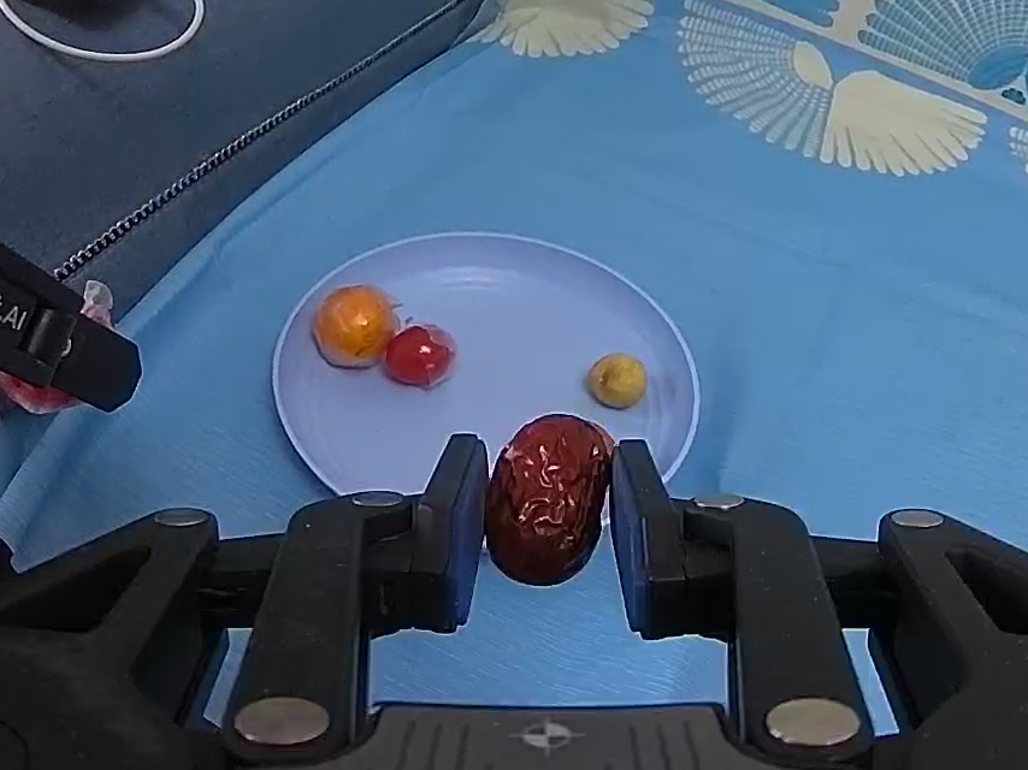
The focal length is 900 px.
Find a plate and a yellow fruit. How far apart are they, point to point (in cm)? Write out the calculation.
Plate: at (527, 308), depth ≈ 47.8 cm
Yellow fruit: at (614, 379), depth ≈ 42.6 cm
Offset across the image ≈ 5.2 cm
Depth offset = 47.8 - 42.6 = 5.2 cm
Distance = sqrt(offset across the image^2 + depth offset^2) = sqrt(5.2^2 + 5.2^2) = 7.4 cm
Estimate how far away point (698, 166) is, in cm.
61.7
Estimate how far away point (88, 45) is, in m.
0.391
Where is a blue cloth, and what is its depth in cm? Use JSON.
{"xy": [881, 347], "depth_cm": 49.0}
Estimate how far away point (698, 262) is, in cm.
53.7
